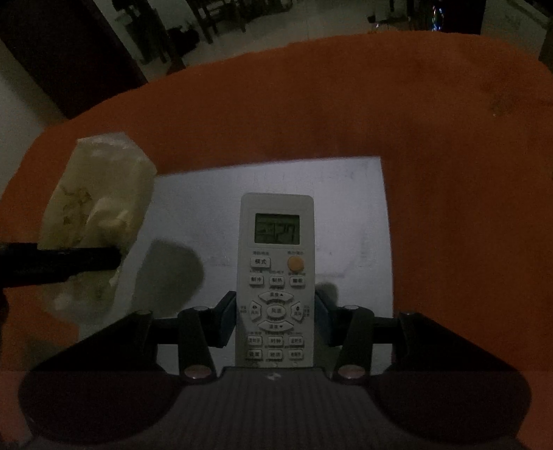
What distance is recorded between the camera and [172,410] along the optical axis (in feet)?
0.142

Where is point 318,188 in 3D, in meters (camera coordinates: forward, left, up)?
(0.285, -0.046, 0.040)

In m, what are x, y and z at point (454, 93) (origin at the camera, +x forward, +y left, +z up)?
(0.317, -0.287, 0.221)

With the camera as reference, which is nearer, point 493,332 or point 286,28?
point 493,332

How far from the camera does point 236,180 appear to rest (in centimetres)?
32.1

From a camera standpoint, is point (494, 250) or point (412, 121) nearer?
point (494, 250)

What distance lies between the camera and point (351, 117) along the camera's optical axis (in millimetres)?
339

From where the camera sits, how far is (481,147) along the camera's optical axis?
26.7 cm

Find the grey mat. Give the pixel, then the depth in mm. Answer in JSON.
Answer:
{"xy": [351, 215], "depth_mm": 260}

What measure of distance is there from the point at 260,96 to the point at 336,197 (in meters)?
0.251

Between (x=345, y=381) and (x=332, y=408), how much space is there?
1.1cm

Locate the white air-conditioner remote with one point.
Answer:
(276, 279)

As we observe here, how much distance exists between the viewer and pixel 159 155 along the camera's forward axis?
0.407m

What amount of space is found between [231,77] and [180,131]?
16.0 cm

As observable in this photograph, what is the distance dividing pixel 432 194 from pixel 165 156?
15.49 inches

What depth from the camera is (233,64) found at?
496 millimetres

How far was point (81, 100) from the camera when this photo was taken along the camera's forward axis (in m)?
1.136

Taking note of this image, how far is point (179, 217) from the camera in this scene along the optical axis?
1.028 feet

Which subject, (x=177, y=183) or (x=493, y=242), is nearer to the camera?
(x=493, y=242)
